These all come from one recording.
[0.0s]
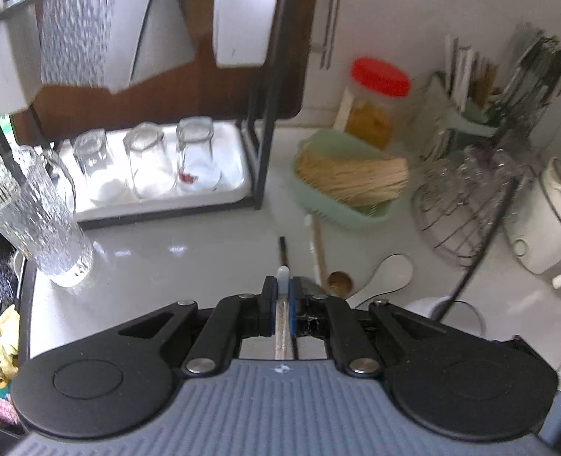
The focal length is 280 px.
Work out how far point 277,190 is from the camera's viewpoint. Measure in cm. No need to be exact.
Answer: 39 centimetres
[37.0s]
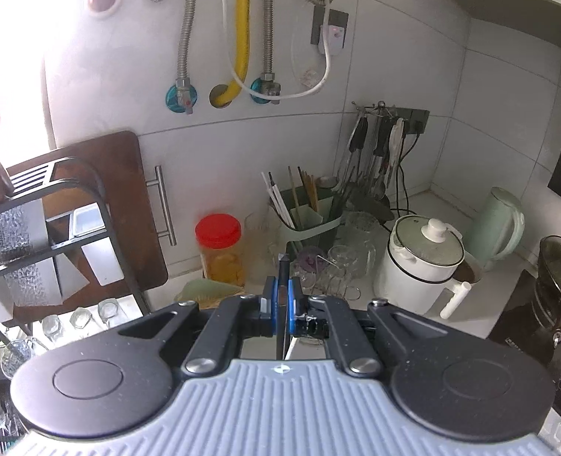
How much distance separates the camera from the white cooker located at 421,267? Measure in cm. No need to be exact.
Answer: 49 centimetres
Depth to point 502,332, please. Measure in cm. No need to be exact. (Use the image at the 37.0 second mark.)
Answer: 52 centimetres
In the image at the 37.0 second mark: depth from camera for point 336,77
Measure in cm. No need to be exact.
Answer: 56 centimetres
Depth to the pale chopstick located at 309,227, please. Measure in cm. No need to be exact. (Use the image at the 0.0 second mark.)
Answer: 36 centimetres
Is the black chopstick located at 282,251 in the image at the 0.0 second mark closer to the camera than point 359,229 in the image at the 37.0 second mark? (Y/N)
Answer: Y
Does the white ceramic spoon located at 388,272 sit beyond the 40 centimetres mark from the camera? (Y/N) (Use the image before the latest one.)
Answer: N
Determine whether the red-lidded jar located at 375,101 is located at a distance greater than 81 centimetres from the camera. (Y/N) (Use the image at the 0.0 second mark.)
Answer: N
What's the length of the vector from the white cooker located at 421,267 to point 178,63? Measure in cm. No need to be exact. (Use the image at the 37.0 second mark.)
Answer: 57 centimetres
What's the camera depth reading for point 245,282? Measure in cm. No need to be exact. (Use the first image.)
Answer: 31 centimetres
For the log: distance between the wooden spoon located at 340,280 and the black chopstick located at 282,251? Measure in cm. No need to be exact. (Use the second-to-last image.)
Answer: 8 centimetres
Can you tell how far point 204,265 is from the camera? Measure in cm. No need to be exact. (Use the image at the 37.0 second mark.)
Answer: 56 centimetres
